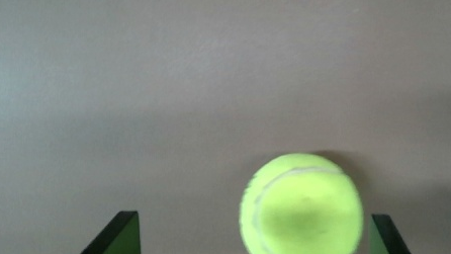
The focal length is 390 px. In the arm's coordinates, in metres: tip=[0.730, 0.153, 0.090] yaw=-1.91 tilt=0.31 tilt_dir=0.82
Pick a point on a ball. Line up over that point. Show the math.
Ball: at (301, 217)
Spot straight below the gripper: (287, 192)
Gap right in the image: about 0.007 m
Gap up in the image: about -0.012 m
Image right, in the arm's axes = (cos(yaw), sin(yaw)) = (cos(-1.91), sin(-1.91)) = (-0.333, -0.943)
Image up, in the arm's axes = (-sin(yaw), cos(yaw)) = (0.943, -0.333)
Move = gap right * image right + gap up * image up = 0.007 * (-0.333, -0.943) + (-0.012) * (0.943, -0.333) = (-0.014, -0.003) m
Target = tip + move = (0.730, 0.153) + (-0.014, -0.003) = (0.716, 0.150) m
Distance to move = sqrt((-0.014)^2 + (-0.003)^2) = 0.014 m
Lined up before the move (within 0.02 m)? 0.014 < 0.02, so yes
